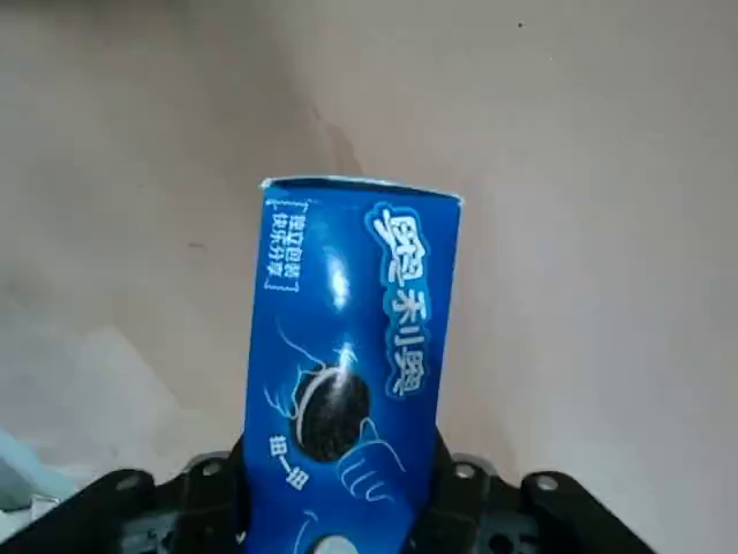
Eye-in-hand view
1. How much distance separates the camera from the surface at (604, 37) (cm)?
about 36.9 cm
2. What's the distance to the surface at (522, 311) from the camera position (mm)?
about 523 mm
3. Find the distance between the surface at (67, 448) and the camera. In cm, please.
about 74.9 cm
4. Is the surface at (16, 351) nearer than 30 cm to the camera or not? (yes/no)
no
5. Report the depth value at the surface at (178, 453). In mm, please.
about 728 mm
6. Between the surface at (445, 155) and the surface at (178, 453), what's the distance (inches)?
about 24.9 in
